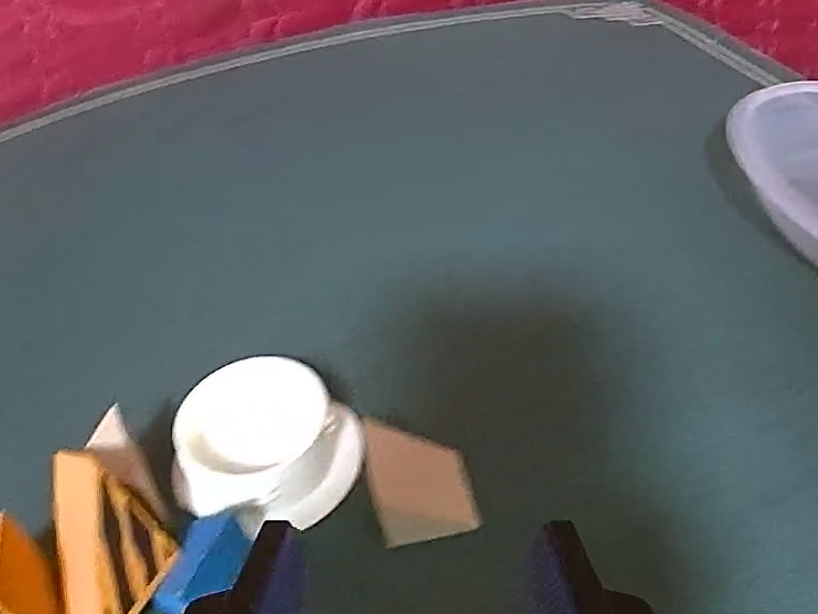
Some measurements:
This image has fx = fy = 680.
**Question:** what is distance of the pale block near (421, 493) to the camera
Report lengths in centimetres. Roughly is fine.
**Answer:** That's 20 centimetres.

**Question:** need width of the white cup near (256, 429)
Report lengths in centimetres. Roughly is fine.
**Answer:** About 5 centimetres, judging by the image.

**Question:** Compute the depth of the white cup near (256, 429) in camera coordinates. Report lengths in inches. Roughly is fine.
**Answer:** Approximately 8 inches.

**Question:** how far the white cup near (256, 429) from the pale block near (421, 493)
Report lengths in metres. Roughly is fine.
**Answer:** Roughly 0.05 metres in a straight line.

